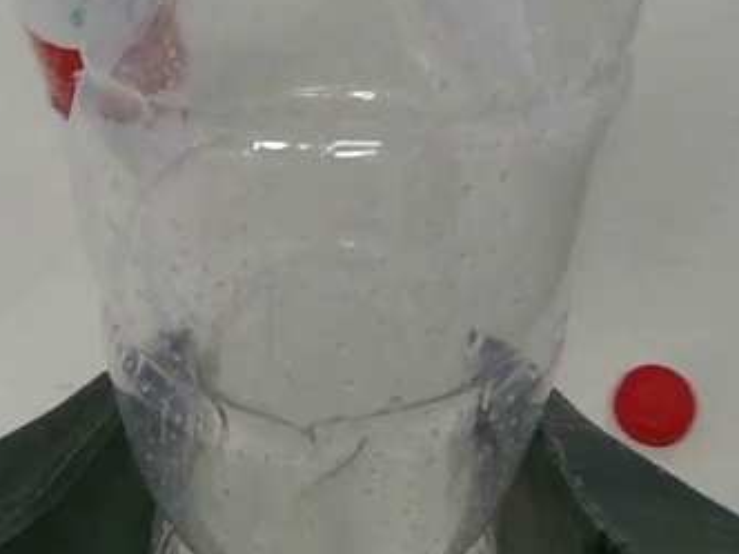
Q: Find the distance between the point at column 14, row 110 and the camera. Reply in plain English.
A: 0.494 metres, roughly.
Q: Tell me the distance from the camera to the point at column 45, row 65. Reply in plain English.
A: The point at column 45, row 65 sits about 0.403 metres away.
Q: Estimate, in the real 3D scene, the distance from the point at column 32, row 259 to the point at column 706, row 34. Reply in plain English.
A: Roughly 0.373 metres.
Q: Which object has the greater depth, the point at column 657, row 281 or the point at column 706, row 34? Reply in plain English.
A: The point at column 706, row 34 is further away.
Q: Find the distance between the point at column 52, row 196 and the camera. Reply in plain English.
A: I'd say 0.458 metres.
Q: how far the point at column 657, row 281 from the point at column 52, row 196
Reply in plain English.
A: Approximately 0.284 metres.
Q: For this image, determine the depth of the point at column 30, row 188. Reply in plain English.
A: That's 0.462 metres.
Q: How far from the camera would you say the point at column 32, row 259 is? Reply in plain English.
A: Its depth is about 0.437 metres.
